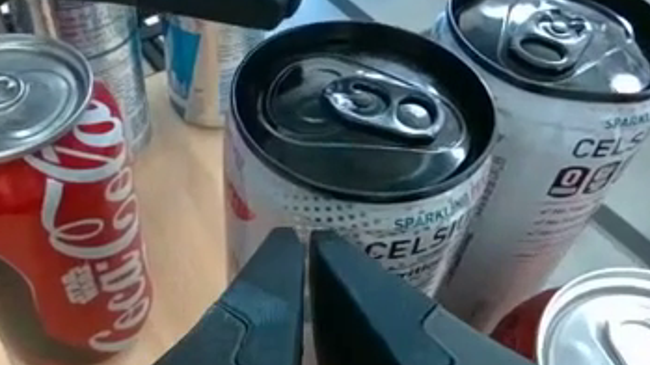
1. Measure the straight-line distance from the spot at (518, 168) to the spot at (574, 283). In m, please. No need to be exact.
My estimate is 0.03 m.
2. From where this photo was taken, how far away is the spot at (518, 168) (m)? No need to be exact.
I'd estimate 0.15 m.
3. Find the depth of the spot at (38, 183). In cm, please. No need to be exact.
The camera is 16 cm from the spot at (38, 183).
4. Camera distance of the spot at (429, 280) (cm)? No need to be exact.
I'd estimate 13 cm.
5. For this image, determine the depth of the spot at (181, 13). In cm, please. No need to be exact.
That's 14 cm.
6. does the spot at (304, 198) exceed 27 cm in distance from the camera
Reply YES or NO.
NO
